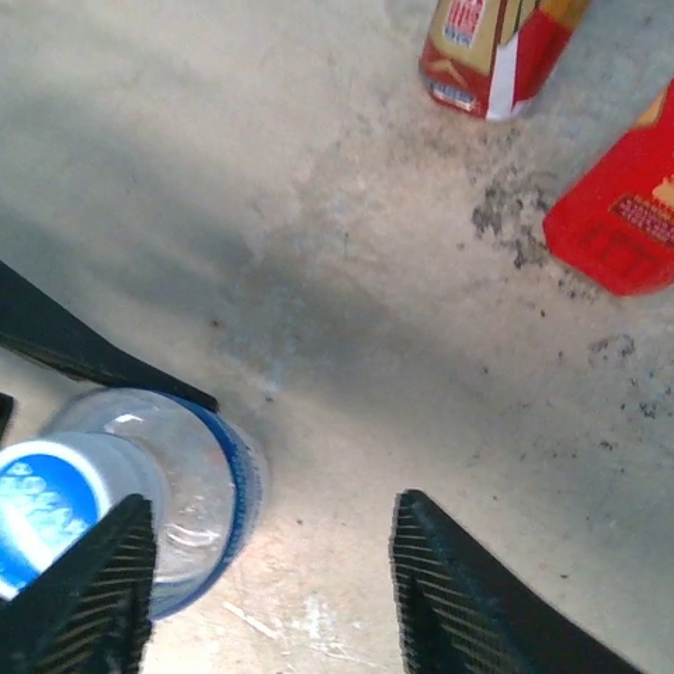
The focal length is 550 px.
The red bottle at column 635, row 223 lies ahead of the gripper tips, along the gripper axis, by 5.8 in.
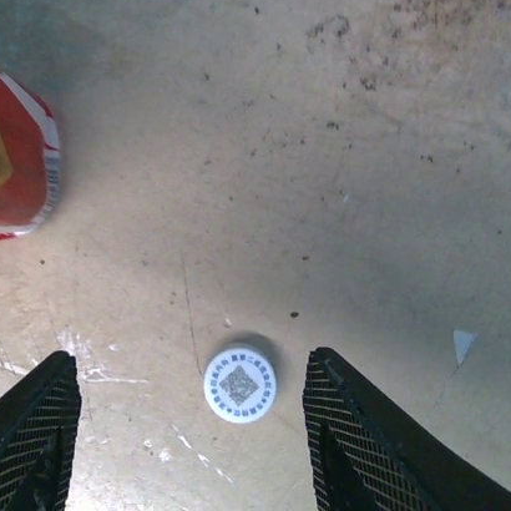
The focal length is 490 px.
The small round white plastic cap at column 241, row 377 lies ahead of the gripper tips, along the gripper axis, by 2.8 in.
